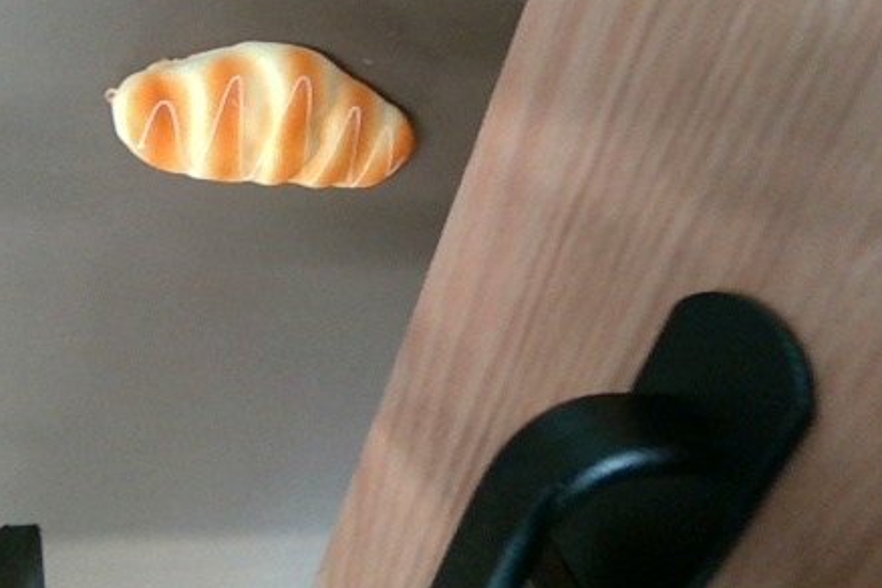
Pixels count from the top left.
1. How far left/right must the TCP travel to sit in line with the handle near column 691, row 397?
7.2 centimetres right.
